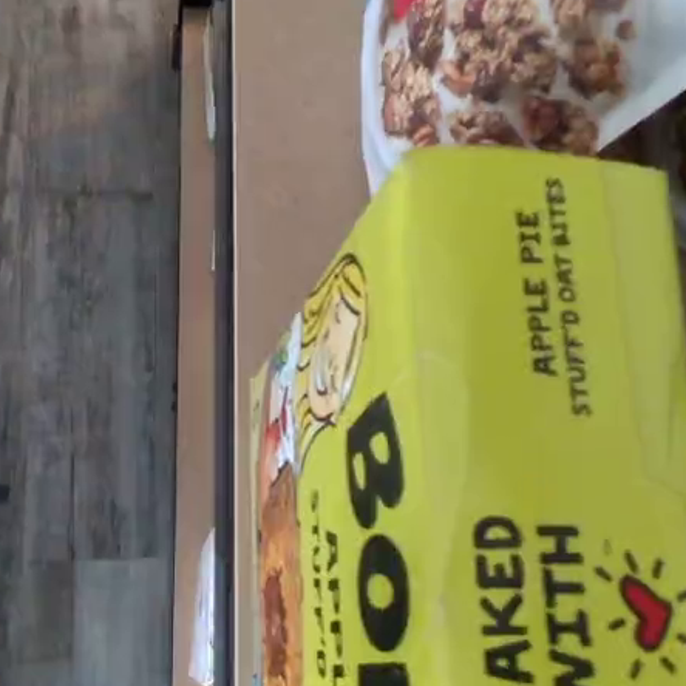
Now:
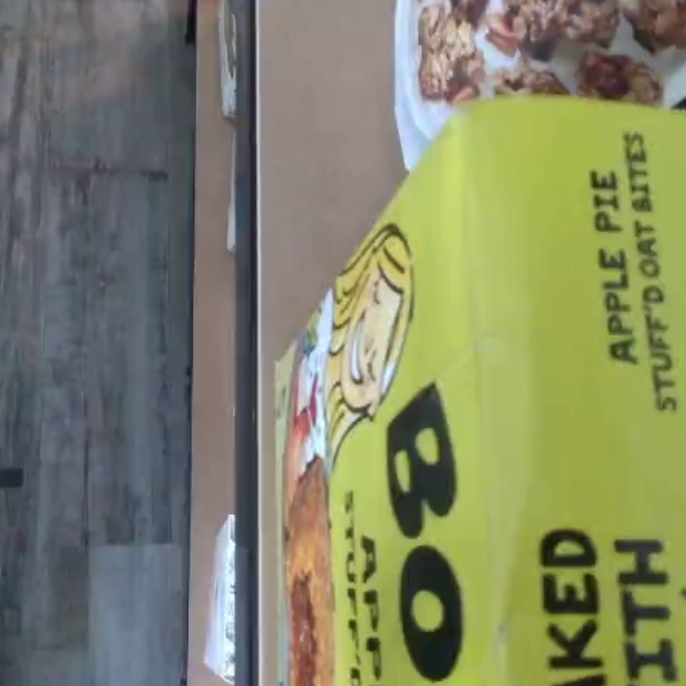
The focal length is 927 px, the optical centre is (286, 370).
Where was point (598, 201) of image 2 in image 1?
[523, 237]
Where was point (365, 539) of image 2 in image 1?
[329, 534]
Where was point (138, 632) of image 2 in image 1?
[122, 645]
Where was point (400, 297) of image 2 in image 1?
[357, 318]
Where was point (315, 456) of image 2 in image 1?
[286, 462]
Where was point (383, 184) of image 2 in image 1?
[353, 211]
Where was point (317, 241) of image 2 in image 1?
[292, 263]
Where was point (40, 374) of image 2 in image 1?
[27, 391]
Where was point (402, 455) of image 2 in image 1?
[359, 456]
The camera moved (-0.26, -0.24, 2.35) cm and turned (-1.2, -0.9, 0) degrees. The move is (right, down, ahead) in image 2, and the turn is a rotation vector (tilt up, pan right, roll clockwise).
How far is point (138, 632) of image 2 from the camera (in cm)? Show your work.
In image 1: (122, 645)
Lens distortion: small
With the camera's turn undone = (122, 645) rotated by (1.2, 0.9, 0) degrees = (138, 623)
Shift in y = 623 − 632 = -9 px, too small to triangulate
Depth ≈ 94.8 cm
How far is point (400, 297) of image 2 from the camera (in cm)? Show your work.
In image 1: (357, 318)
Lens distortion: small
With the camera's turn undone = (357, 318) rotated by (1.2, 0.9, 0) degrees = (372, 298)
Shift in x = 372 − 400 = -28 px
Pixels from centre = 372 − 286 = 86 px
Depth = (focal length × move right − pixels from centre × move ahead) / shift = (927 × (-0.26) − 86 × 2.35) / (-28) = (-241.02 − 202.1) / (-28) = -443.12 / (-28) = 15.8 cm
